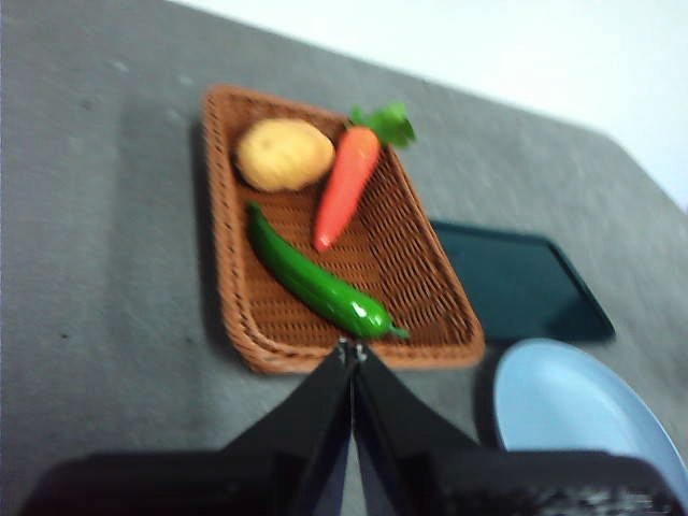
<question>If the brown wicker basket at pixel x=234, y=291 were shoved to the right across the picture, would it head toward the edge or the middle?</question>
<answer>the middle</answer>
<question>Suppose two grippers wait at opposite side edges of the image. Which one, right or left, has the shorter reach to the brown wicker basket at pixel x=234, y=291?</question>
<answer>left</answer>
